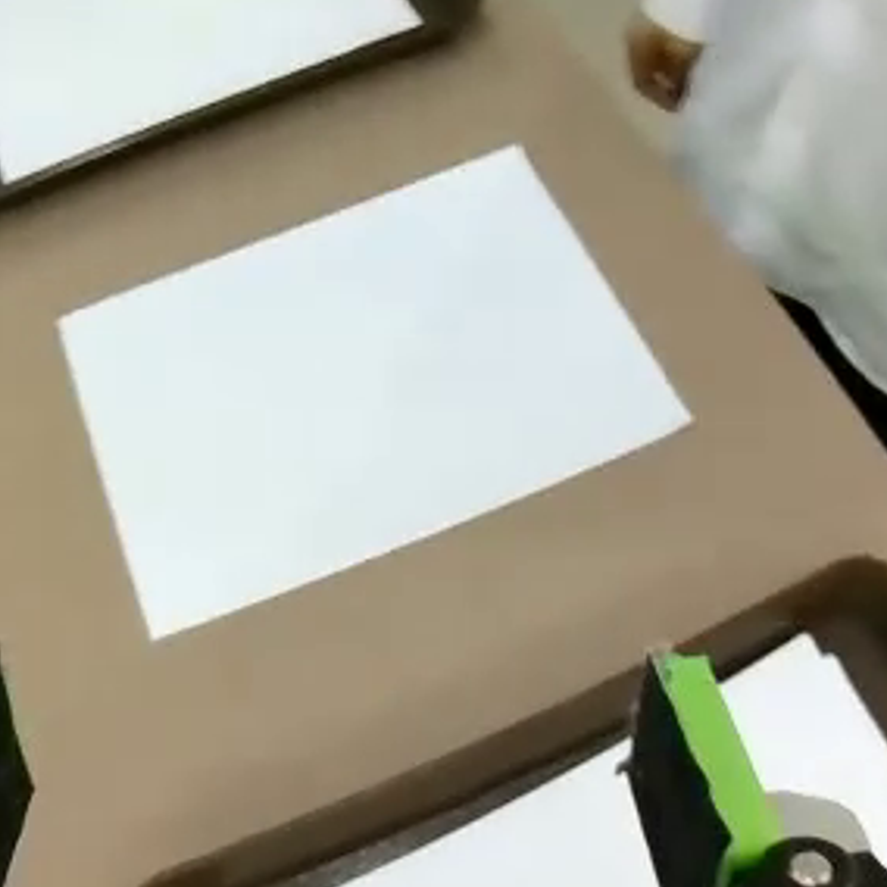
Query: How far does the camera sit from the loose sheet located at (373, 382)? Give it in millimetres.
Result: 600
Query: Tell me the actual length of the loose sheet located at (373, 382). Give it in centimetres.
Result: 29.8
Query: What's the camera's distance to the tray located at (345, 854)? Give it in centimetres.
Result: 46.5
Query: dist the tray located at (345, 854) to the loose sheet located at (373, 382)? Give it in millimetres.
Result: 246
